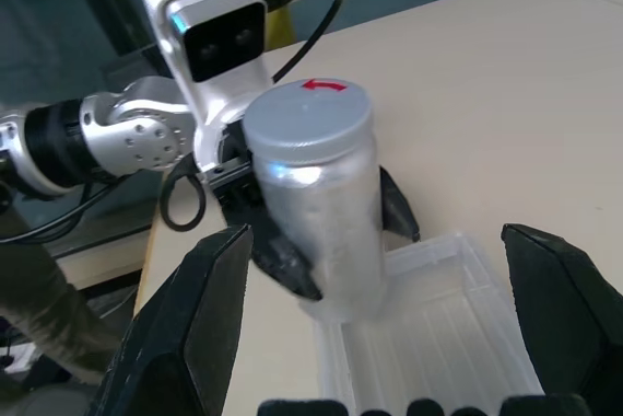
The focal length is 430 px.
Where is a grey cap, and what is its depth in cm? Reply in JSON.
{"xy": [309, 122], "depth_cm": 15.6}
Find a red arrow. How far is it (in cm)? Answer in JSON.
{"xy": [309, 84], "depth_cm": 17.3}
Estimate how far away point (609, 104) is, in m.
0.368
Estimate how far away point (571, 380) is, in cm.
8.5
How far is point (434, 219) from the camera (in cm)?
30.8
